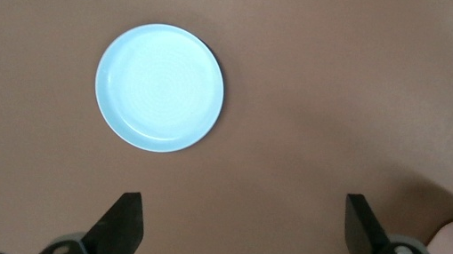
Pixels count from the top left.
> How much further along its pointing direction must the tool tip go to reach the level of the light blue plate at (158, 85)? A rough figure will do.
347 mm
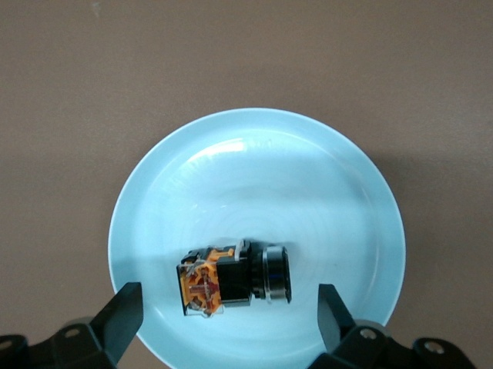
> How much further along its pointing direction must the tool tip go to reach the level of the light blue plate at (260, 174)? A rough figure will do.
36 mm
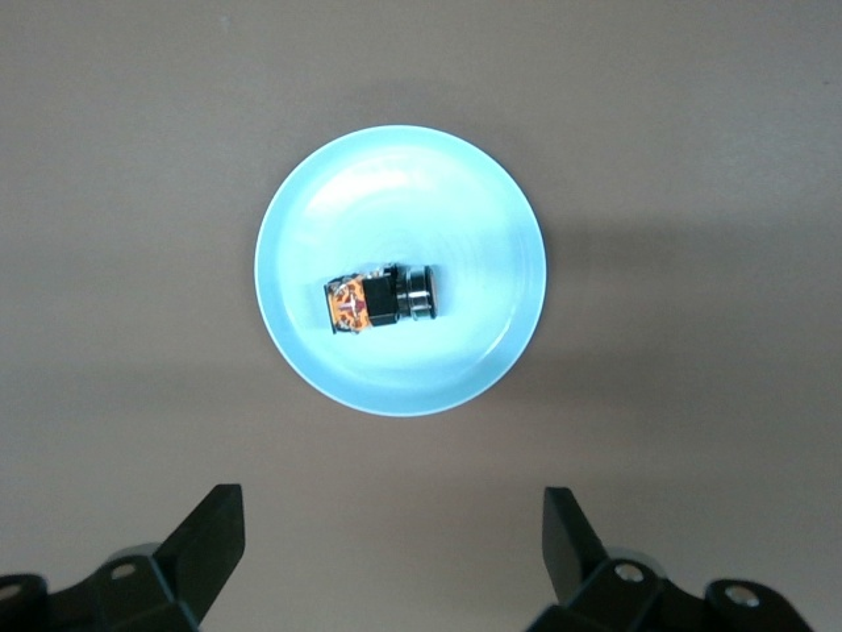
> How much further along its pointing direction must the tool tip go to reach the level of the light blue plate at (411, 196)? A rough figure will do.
172 mm
